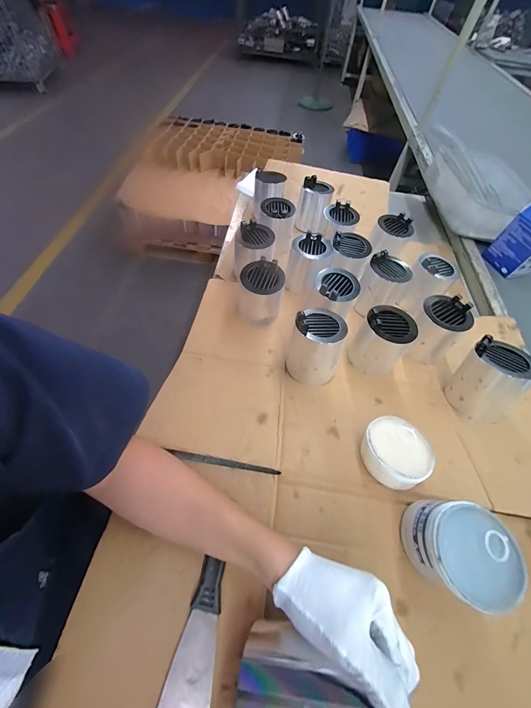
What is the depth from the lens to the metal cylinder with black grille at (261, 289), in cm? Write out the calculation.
Opposite edges: (261, 259), (261, 327)
True span across the view ≈ 13.9 cm
Span in pixels = 327 - 259 = 68 px
Focal length ≈ 280 px
Depth = focal length · true span / span in pixels = 280 · 13.9 / 68 = 57.2 cm
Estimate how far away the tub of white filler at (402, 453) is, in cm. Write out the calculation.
Opposite edges: (360, 456), (435, 456)
True span across the view ≈ 10.3 cm
Span in pixels = 435 - 360 = 75 px
Depth = focal length · true span / span in pixels = 280 · 10.3 / 75 = 38.5 cm
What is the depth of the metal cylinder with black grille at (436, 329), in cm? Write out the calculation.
Opposite edges: (410, 358), (468, 303)
True span across the view ≈ 15.7 cm
Span in pixels = √((468 - 410)² + (358 - 303)²) = 80 px
Depth = focal length · true span / span in pixels = 280 · 15.7 / 80 = 55.0 cm
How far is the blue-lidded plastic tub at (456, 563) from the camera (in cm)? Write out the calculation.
Opposite edges: (405, 508), (526, 591)
True span across the view ≈ 16.1 cm
Span in pixels = √((526 - 405)² + (591 - 508)²) = 147 px
Depth = focal length · true span / span in pixels = 280 · 16.1 / 147 = 30.7 cm
